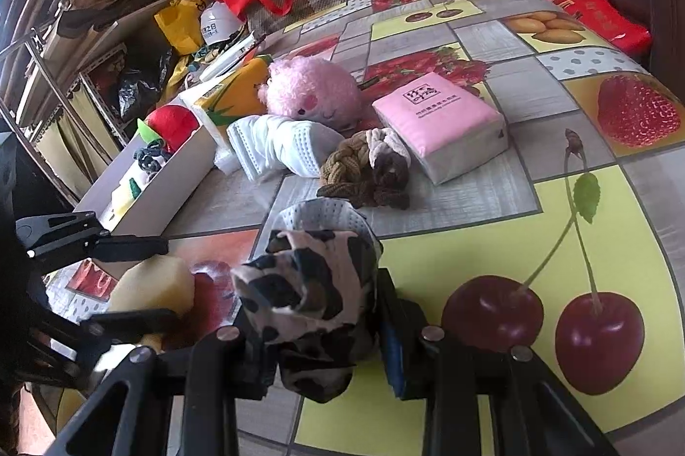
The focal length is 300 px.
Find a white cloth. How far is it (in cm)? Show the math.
Pixel: (268, 144)
Opposite edges: (284, 116), (286, 168)
Size in the image = sqrt((286 - 284)^2 + (168 - 116)^2) = 52 px
True size ≈ 3.5 cm
Depth = focal length * true size / size in the image = 300 * 3.5 / 52 = 20.2 cm
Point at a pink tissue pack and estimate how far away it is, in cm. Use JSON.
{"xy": [448, 127], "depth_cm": 14.1}
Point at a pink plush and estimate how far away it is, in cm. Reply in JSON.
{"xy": [312, 89], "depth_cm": 19.2}
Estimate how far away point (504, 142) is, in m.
0.14
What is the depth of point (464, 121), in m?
0.14
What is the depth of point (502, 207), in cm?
12.8
